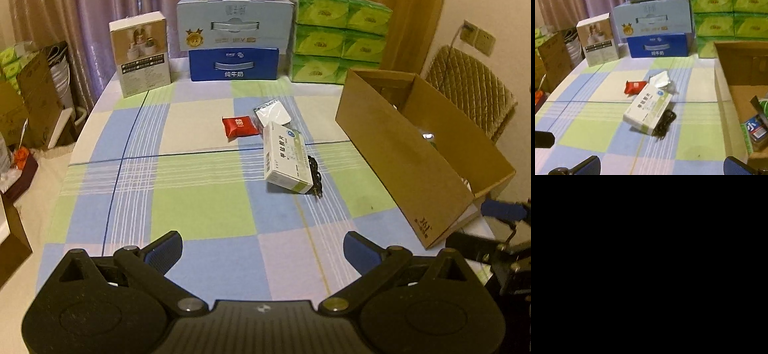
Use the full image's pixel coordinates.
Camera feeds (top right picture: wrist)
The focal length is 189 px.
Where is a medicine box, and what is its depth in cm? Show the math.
Location: (649, 109)
Opposite edges: (633, 101), (661, 116)
Size in pixels = sqrt((661 - 633)^2 + (116 - 101)^2) = 32 px
True size: about 7.0 cm
Depth = focal length * true size / size in pixels = 189 * 7.0 / 32 = 41.3 cm
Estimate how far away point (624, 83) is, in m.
0.580
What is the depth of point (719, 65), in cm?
33.9
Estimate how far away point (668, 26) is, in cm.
59.8
